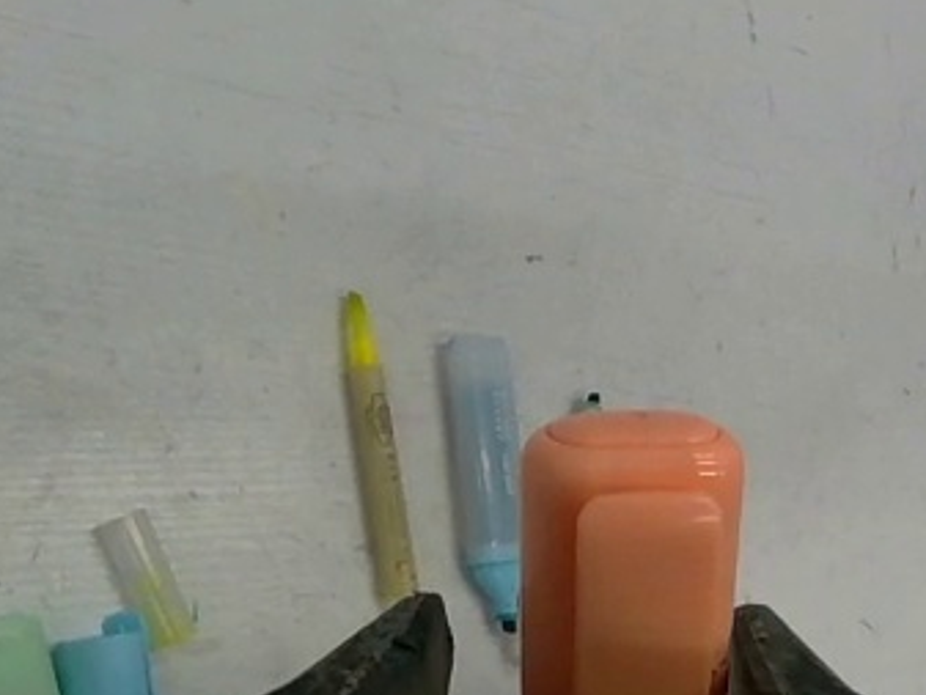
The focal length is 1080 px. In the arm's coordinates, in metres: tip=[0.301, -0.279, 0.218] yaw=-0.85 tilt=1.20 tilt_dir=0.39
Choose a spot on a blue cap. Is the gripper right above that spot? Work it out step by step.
Blue cap: at (103, 671)
Spot straight below the gripper: (154, 667)
Error right in the image ≈ -0.013 m
Error up in the image ≈ -0.002 m
Image right, in the arm's axes = (cos(yaw), sin(yaw)) = (cos(-0.85), sin(-0.85)) = (0.660, -0.751)
Image up, in the arm's axes = (-sin(yaw), cos(yaw)) = (0.751, 0.660)
Move = error right × image right + error up × image up = -0.013 × (0.660, -0.751) + (-0.002) × (0.751, 0.660) = (-0.010, 0.008) m
Target = tip + move = (0.301, -0.279) + (-0.010, 0.008) = (0.291, -0.271) m
Length of the move = √((-0.010)² + 0.008²) = 0.013 m
Lined up (within 0.02 m)? 0.013 < 0.02, so yes
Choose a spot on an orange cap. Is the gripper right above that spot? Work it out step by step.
Orange cap: at (627, 493)
Spot straight below the gripper: (154, 667)
Error right in the image ≈ -0.023 m (as if seen from straight overhead; perspective puts the point's pixel right of the landing spot)
Error up in the image ≈ 0.010 m
Image right, in the arm's axes = (cos(yaw), sin(yaw)) = (cos(-0.85), sin(-0.85)) = (0.660, -0.751)
Image up, in the arm's axes = (-sin(yaw), cos(yaw)) = (0.751, 0.660)
Move = error right × image right + error up × image up = -0.023 × (0.660, -0.751) + 0.010 × (0.751, 0.660) = (-0.008, 0.024) m
Target = tip + move = (0.301, -0.279) + (-0.008, 0.024) = (0.293, -0.255) m
Length of the move = √((-0.008)² + 0.024²) = 0.025 m
Lined up (within 0.02 m)? 0.025 ≥ 0.02, so no
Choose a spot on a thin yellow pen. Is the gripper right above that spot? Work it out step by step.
Thin yellow pen: at (372, 418)
Spot straight below the gripper: (154, 667)
Error right in the image ≈ 0.062 m
Error up in the image ≈ 0.081 m
Image right, in the arm's axes = (cos(yaw), sin(yaw)) = (cos(-0.85), sin(-0.85)) = (0.660, -0.751)
Image up, in the arm's axes = (-sin(yaw), cos(yaw)) = (0.751, 0.660)
Move = error right × image right + error up × image up = 0.062 × (0.660, -0.751) + 0.081 × (0.751, 0.660) = (0.102, 0.007) m
Target = tip + move = (0.301, -0.279) + (0.102, 0.007) = (0.403, -0.272) m
Length of the move = √(0.102² + 0.007²) = 0.102 m
Lined up (within 0.02 m)? 0.102 ≥ 0.02, so no
